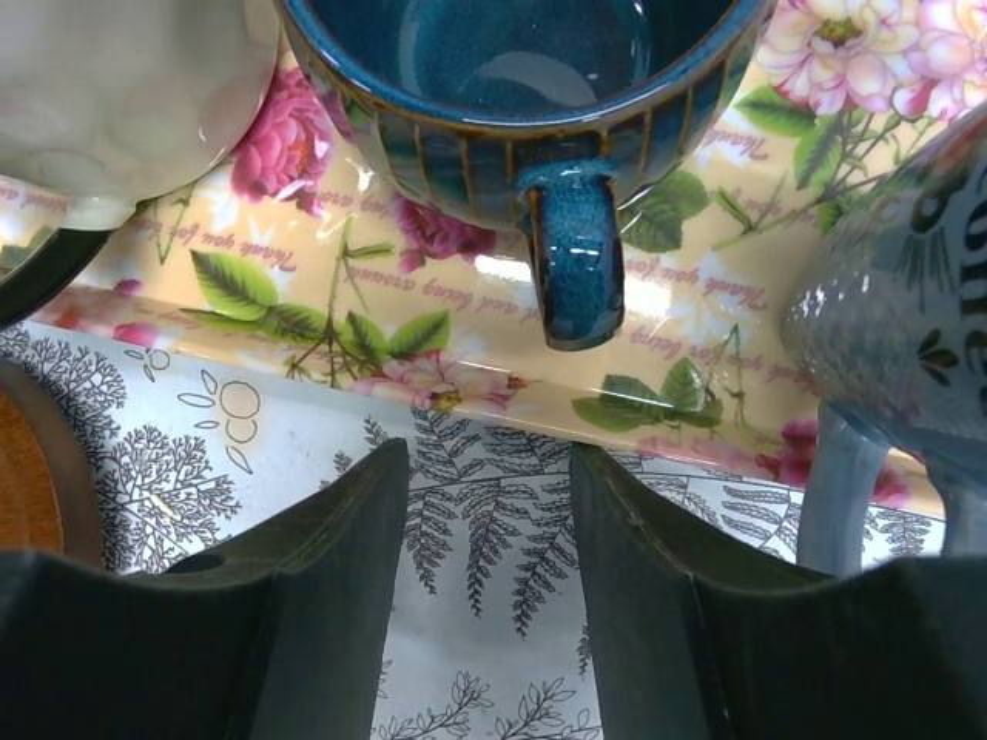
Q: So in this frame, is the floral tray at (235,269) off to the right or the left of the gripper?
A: Left.
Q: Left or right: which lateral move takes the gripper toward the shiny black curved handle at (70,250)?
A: Left.
